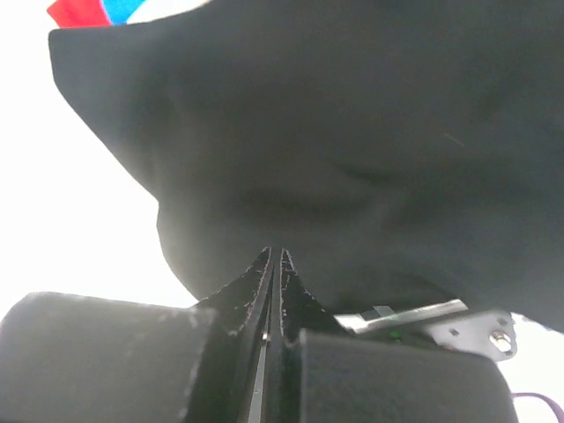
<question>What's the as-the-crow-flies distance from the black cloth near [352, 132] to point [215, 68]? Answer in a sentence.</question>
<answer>Measured point to point, the black cloth near [352, 132] and point [215, 68] are 91 mm apart.</answer>
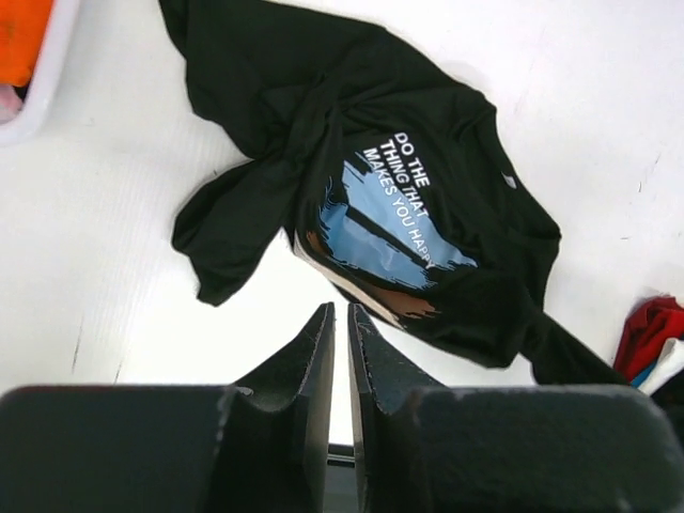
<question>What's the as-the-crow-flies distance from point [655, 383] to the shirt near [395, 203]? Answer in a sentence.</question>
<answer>Measured point to point, point [655, 383] and the shirt near [395, 203] are 442 mm apart.</answer>
